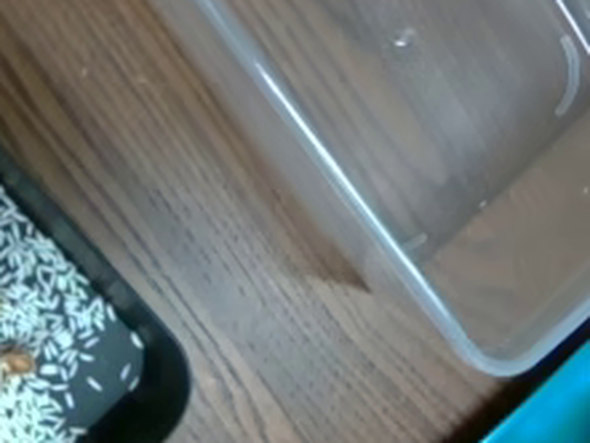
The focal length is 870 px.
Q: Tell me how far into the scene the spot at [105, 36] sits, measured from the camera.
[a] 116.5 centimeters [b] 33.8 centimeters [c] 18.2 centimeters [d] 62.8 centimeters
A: b
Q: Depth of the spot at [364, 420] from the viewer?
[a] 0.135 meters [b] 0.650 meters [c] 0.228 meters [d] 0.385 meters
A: d
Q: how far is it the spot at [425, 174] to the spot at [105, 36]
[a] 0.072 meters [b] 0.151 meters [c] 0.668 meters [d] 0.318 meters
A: b
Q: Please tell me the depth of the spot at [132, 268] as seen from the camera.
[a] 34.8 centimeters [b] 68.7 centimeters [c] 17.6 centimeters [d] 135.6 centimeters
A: a
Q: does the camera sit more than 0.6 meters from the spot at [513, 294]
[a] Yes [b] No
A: b
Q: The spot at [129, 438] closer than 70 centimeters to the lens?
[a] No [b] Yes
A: b
